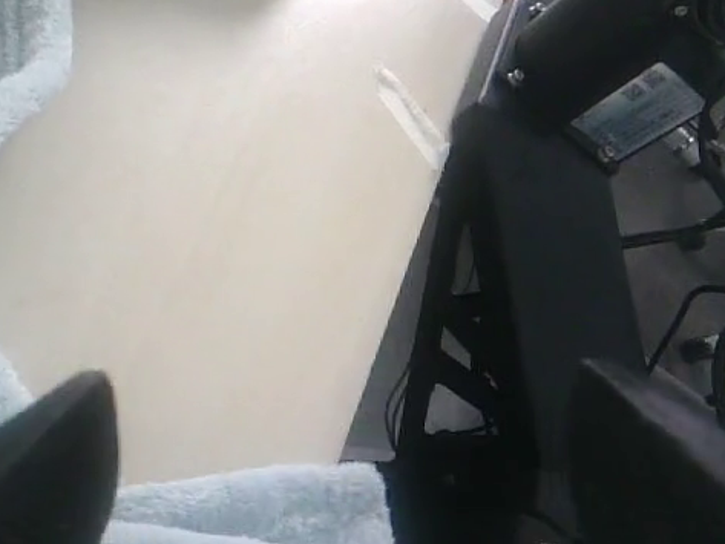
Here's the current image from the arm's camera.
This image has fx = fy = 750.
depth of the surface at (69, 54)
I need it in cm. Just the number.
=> 30.7
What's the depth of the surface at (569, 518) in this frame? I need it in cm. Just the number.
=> 36.5
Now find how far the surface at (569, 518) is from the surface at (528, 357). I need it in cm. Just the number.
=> 7.9
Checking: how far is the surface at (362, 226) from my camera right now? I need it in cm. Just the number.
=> 36.9
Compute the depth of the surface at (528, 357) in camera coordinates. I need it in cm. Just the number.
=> 39.4
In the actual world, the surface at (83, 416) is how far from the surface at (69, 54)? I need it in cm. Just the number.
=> 24.4
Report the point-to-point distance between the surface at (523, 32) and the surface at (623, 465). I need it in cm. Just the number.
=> 40.5
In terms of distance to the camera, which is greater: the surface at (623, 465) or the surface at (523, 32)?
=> surface at (523, 32)
